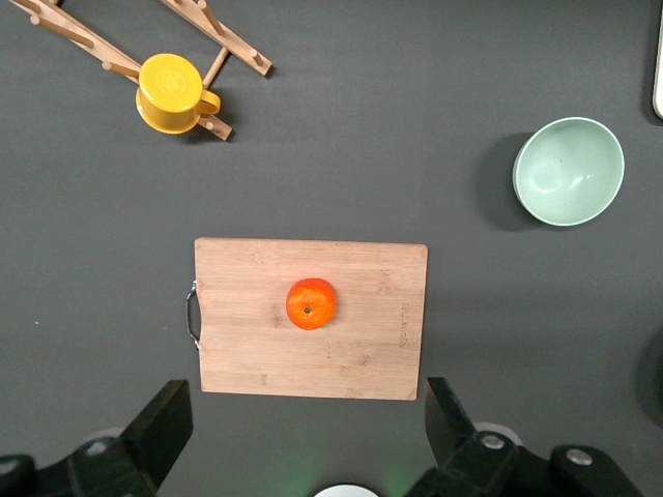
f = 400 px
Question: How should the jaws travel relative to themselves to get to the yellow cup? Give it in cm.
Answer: 17.3 cm to the left, 21.3 cm up, 30.3 cm forward

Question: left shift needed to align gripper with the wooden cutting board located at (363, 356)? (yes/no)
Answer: No

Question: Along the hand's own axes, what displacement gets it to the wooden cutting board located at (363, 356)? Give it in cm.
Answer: 5.2 cm to the right, 13.1 cm down, 42.7 cm forward

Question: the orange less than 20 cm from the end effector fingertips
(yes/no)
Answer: No

